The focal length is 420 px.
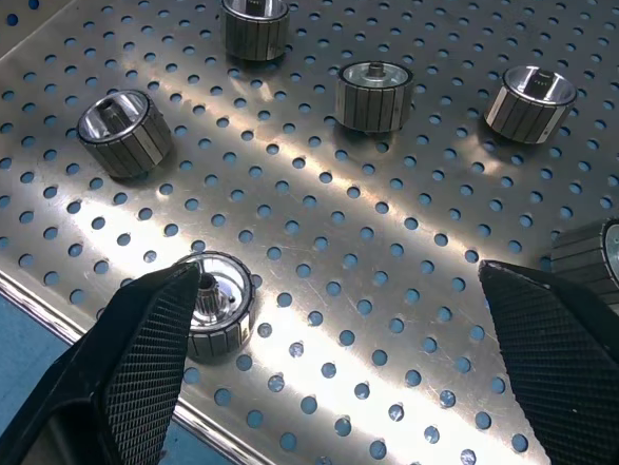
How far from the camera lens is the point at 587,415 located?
6.9cm

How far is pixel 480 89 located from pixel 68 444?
0.251 meters

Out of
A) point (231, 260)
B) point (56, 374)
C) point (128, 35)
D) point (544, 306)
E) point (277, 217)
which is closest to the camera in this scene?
point (56, 374)

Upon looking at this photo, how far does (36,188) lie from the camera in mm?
195

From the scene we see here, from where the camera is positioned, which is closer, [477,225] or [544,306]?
[544,306]

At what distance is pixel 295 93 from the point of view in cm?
23.0

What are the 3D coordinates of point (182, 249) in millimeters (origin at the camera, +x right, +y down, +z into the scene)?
(-58, 8, 189)

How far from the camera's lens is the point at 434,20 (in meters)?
0.260

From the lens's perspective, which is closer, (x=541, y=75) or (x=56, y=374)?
(x=56, y=374)

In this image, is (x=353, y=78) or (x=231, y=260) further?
(x=353, y=78)

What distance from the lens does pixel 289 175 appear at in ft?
0.683

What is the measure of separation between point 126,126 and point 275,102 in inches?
3.16

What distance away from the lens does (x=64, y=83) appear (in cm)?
22.1

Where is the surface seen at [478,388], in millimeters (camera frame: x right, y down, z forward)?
(70, 64, 175)

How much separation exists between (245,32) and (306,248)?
0.120 m

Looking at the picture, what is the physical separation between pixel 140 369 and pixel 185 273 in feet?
0.096

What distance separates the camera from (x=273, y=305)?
0.182m

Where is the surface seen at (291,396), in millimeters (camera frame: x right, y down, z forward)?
(-7, 66, 168)

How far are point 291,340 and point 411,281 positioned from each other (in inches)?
2.35

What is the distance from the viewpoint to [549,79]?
21.4 cm

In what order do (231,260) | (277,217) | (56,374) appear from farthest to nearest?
(277,217)
(231,260)
(56,374)

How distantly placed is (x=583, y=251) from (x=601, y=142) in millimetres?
88

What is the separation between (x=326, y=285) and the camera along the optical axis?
0.187m
